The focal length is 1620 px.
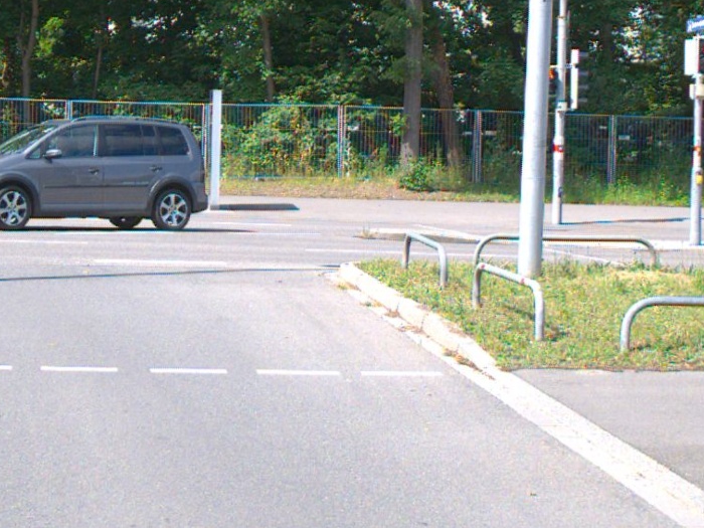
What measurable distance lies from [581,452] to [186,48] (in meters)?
37.2

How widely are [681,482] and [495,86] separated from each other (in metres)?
35.9

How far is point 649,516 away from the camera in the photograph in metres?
6.86

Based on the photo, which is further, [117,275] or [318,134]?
[318,134]

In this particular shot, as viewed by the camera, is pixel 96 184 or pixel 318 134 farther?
pixel 318 134

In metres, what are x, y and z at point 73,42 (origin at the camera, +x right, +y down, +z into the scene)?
(-8.32, -6.32, 47.96)

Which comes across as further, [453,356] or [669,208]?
[669,208]

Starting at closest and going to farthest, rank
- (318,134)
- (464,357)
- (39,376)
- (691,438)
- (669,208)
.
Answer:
(691,438), (39,376), (464,357), (669,208), (318,134)

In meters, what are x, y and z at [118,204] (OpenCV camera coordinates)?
(-3.51, -0.84, 24.25)

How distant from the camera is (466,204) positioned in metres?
37.6

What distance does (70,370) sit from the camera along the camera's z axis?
1015 centimetres

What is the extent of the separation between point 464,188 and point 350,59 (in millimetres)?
5435

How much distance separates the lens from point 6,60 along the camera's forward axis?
48.3 m

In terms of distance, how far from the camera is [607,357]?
435 inches

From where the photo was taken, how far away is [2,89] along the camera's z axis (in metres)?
49.2

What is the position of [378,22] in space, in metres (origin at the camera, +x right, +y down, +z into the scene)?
(0.71, -6.04, 42.74)

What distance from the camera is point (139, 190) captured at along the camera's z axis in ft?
80.1

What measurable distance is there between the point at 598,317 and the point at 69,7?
3618 cm

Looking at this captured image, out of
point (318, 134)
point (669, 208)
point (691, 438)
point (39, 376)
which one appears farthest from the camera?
point (318, 134)

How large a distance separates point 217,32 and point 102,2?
12.1 feet

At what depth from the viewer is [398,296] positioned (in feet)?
45.9

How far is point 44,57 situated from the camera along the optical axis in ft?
153

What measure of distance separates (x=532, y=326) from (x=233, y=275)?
16.0 feet
